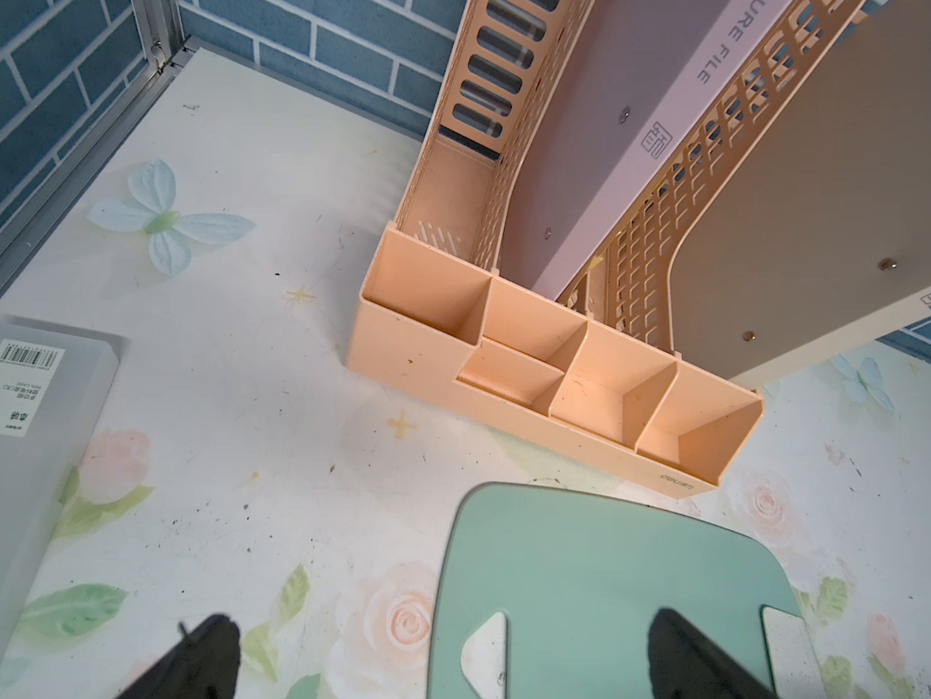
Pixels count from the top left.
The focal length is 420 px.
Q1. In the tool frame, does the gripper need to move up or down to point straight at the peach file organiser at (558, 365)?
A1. It's down in the gripper's frame.

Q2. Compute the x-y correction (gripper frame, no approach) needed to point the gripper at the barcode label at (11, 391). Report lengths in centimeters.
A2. Move 25.6 cm left and 3.3 cm down.

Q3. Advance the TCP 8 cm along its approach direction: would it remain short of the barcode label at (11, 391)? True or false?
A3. True.

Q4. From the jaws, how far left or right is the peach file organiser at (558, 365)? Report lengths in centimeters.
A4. From here, 9.2 cm right.

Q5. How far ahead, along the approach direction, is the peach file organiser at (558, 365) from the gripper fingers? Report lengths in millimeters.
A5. The peach file organiser at (558, 365): 242 mm.

